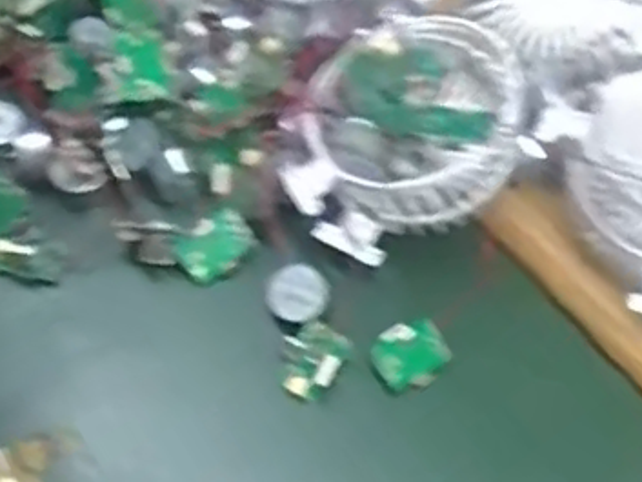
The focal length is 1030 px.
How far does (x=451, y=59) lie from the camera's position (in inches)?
18.10

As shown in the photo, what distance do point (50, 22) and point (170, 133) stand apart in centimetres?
8.2

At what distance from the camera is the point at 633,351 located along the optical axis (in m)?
0.437

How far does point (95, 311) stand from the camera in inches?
17.11

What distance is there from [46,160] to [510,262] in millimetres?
202

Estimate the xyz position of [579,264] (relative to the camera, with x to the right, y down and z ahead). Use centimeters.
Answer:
(11.2, 1.0, 44.5)

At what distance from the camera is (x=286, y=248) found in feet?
1.447

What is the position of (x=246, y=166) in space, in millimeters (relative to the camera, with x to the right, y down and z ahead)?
(-32, -32, 439)

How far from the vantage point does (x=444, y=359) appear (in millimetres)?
423

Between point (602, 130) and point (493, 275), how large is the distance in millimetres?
77

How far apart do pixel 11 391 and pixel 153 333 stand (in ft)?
0.205

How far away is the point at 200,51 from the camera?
1.543 ft

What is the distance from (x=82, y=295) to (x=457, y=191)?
164 mm

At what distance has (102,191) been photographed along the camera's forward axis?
17.41 inches

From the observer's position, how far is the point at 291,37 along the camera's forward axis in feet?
1.508

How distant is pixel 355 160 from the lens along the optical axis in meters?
0.436

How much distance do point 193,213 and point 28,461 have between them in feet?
0.398

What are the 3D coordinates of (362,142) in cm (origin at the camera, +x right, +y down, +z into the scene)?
(1.8, -4.2, 43.8)
